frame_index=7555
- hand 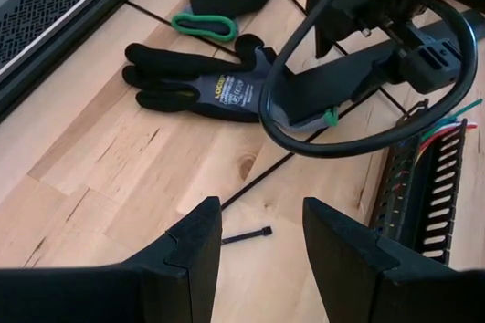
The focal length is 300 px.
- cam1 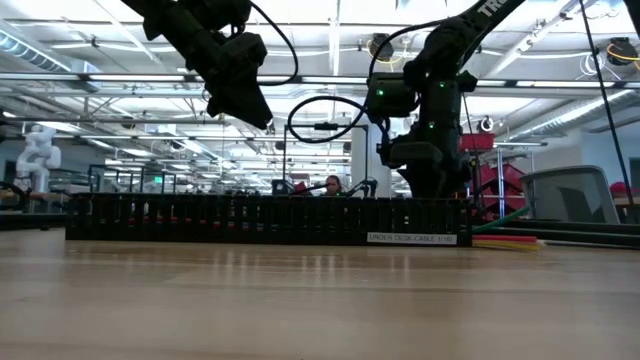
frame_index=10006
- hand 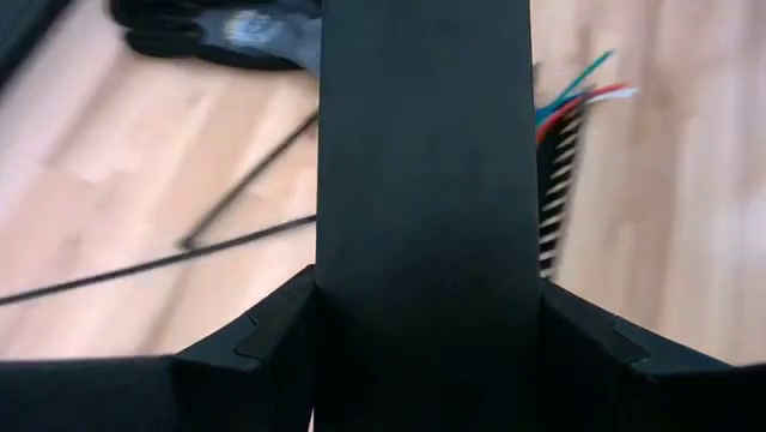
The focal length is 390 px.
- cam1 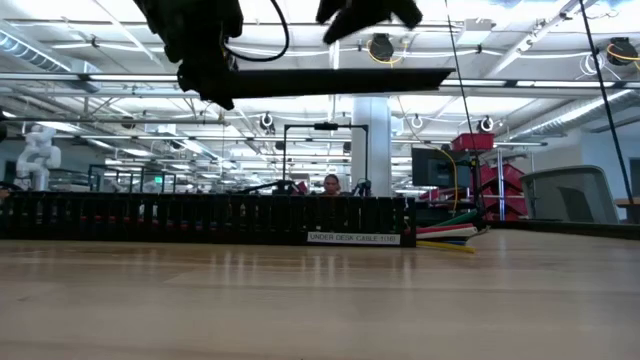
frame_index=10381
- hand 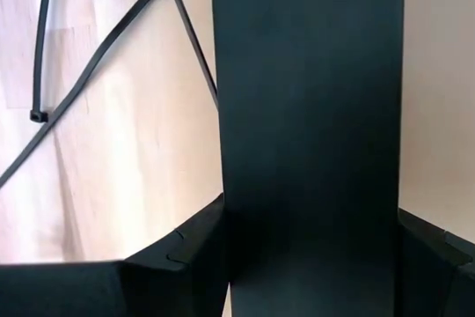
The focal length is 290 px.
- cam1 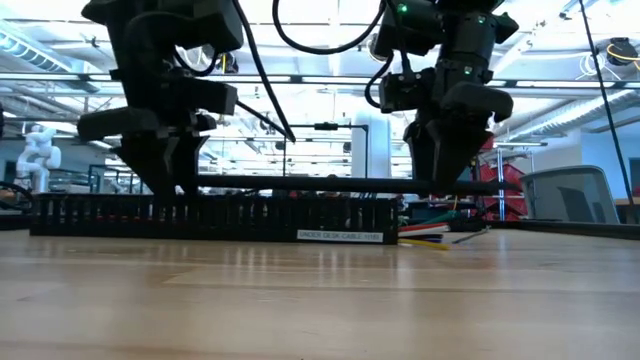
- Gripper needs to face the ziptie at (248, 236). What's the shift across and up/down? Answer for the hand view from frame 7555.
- Left 0.1 cm, down 10.1 cm
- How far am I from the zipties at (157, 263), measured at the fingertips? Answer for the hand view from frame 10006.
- 23.2 cm
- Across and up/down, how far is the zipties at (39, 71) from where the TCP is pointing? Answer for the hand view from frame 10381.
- Left 16.3 cm, up 4.8 cm
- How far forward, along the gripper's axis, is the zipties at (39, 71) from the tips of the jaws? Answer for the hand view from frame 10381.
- 9.2 cm
